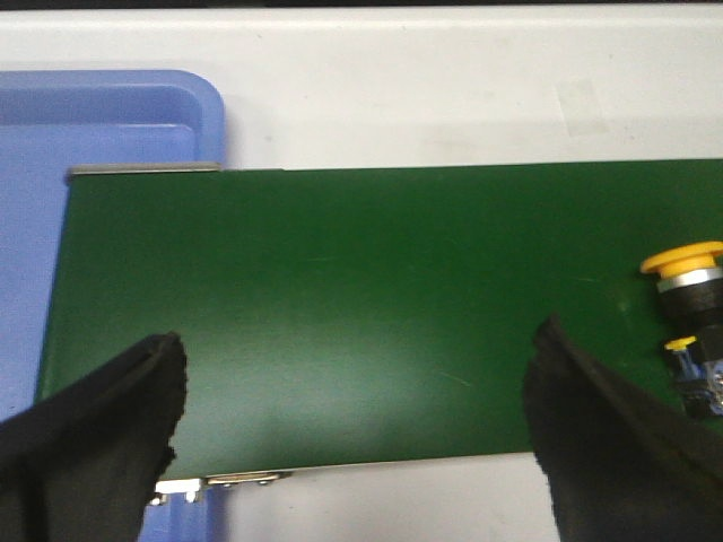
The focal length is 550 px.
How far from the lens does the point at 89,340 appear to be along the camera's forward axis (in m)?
0.257

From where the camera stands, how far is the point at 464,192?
29.8 cm

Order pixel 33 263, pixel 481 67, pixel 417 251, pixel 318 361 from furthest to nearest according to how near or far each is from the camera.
pixel 481 67 → pixel 33 263 → pixel 417 251 → pixel 318 361

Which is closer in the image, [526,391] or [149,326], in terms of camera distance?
[526,391]

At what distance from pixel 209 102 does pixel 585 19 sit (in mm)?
292

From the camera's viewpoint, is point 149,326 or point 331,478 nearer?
point 149,326

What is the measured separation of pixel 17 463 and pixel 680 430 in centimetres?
8.4

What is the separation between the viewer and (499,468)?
0.315 m

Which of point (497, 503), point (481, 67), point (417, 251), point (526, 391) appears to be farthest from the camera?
point (481, 67)

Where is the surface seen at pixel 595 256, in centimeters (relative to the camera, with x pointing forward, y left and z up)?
(28.9, -12.1, -0.6)

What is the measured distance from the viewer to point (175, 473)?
0.238 meters

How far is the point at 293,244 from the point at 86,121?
187 millimetres

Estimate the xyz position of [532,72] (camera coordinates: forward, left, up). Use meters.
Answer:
(0.413, -0.126, 0.128)

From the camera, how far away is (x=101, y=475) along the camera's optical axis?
0.082 metres

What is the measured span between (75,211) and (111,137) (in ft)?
0.346

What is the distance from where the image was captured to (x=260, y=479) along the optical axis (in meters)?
0.241

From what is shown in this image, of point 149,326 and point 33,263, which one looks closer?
point 149,326

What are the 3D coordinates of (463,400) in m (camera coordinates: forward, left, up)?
(0.258, -0.047, -0.072)

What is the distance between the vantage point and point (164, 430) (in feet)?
0.335

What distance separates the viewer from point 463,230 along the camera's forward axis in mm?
290

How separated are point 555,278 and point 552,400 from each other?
19.3 centimetres

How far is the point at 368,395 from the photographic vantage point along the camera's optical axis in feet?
0.840

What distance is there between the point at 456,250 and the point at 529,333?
0.178 ft
